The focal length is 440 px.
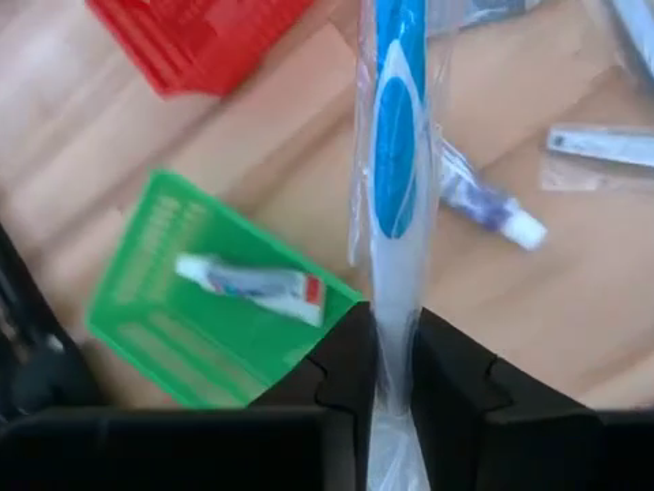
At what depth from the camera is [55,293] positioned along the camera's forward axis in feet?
1.208

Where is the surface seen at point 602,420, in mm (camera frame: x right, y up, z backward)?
(22, -14, -34)

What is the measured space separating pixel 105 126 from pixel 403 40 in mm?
323

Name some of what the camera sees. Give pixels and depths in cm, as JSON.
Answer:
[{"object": "blue-and-white toothbrush", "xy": [397, 152], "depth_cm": 8.4}, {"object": "green basket", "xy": [217, 307], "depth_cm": 31.6}]

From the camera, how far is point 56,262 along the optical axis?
36.6cm

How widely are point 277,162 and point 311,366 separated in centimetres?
24.0

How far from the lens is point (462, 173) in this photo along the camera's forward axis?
243mm

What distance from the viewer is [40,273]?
0.372 m

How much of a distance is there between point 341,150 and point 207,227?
105 mm

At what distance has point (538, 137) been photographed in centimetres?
24.6

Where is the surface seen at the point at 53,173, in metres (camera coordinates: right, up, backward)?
(-0.218, 0.057, -0.362)

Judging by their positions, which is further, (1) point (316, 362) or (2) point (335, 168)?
(2) point (335, 168)

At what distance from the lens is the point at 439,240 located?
26.7 centimetres

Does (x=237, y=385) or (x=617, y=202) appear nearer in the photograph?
(x=617, y=202)

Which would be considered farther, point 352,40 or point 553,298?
point 352,40

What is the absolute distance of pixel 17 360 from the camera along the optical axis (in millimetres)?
363

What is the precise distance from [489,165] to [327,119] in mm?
106

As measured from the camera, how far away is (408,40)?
0.081 m
